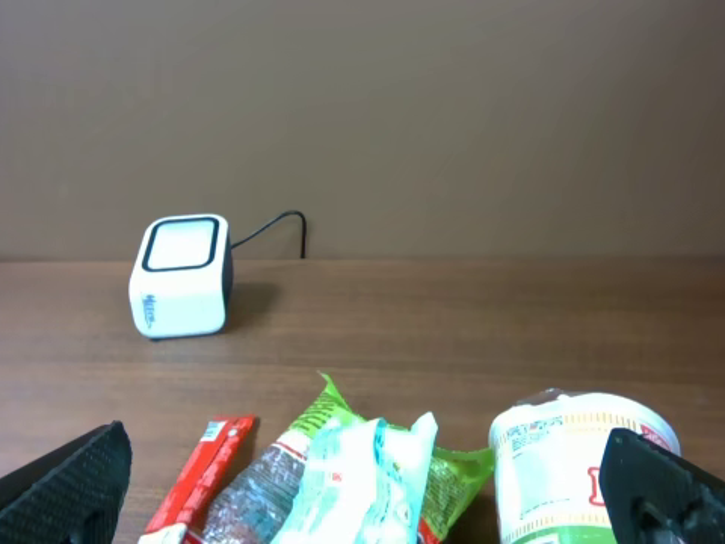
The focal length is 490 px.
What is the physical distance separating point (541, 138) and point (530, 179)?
4.9 cm

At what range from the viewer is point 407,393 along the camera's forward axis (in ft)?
1.30

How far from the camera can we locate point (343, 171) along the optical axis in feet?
1.96

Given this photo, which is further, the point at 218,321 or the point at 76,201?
the point at 76,201

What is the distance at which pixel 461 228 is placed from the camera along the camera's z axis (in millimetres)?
620

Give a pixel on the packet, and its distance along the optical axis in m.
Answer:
(370, 482), 0.238 m

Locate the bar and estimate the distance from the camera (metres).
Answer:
(203, 472), 0.302 metres

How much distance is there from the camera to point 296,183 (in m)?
0.61

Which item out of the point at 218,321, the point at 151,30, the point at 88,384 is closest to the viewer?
the point at 88,384

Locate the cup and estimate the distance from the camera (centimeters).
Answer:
(568, 463), 22.2 centimeters

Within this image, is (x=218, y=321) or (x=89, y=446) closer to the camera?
(x=89, y=446)

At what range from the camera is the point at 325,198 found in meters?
0.62

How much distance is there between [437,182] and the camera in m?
0.59

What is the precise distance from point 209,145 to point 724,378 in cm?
57.6

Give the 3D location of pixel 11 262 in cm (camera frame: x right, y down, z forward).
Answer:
(-49.6, -1.4, 68.9)

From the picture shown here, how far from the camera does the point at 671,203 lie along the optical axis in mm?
581

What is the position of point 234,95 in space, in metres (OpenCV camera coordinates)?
(-0.148, -0.204, 0.567)

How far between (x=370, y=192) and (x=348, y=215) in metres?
0.04

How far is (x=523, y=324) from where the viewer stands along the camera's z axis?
0.48 metres

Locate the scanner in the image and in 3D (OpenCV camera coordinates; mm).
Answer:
(182, 278), at (-175, 7, 476)

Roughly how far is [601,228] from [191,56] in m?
0.53
